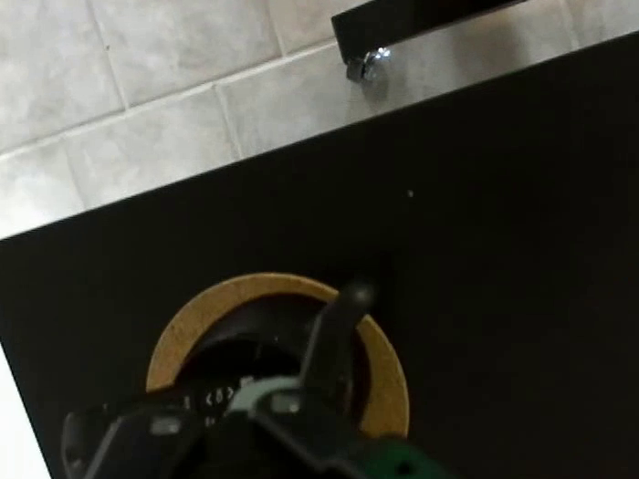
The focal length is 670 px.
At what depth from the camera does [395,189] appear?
425 mm

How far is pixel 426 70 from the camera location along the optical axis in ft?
3.906

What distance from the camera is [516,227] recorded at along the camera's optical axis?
410 mm

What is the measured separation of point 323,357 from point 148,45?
1.252 metres

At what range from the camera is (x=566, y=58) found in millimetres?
392

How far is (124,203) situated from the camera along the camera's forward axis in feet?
1.539

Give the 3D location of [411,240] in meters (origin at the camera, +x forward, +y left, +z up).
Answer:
(0.426, -0.059, -0.001)

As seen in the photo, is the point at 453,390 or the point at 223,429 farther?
the point at 453,390

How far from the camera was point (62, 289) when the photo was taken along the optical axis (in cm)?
48.8

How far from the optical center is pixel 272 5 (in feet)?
4.034

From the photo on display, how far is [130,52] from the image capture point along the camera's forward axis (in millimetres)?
1297

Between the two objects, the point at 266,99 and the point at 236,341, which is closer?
the point at 236,341

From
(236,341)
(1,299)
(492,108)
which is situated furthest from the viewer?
(1,299)

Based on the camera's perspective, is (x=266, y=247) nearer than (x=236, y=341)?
No

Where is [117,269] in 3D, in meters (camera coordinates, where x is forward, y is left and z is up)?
(0.476, 0.136, -0.021)

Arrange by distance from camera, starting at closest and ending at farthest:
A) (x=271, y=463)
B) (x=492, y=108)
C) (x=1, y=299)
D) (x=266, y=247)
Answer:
(x=271, y=463) < (x=492, y=108) < (x=266, y=247) < (x=1, y=299)

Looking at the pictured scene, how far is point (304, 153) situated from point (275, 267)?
0.077m

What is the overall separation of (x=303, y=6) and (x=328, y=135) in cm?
86.0

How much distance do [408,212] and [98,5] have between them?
1.073m

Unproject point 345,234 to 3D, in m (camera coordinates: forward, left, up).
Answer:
(0.435, -0.017, 0.003)

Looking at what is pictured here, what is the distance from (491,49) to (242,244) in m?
0.863

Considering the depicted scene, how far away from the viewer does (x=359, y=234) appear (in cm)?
43.3

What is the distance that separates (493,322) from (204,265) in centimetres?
19.5
